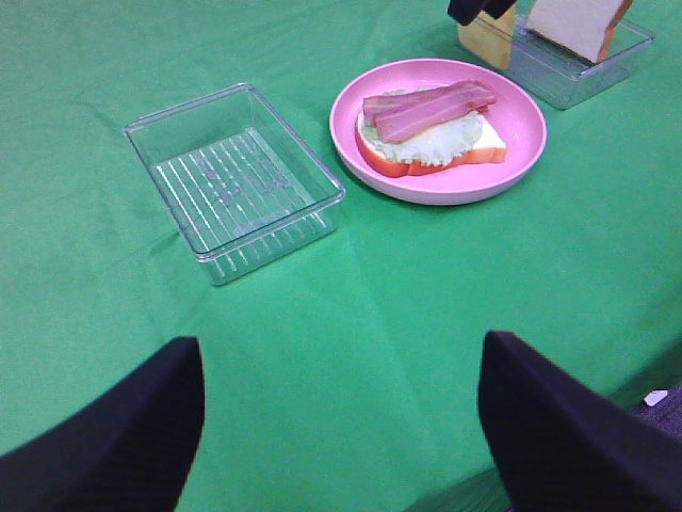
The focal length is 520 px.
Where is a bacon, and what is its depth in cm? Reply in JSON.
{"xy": [406, 116], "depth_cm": 52.1}
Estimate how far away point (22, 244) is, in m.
0.470
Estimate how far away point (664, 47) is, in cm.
65.6
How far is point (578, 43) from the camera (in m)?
0.631
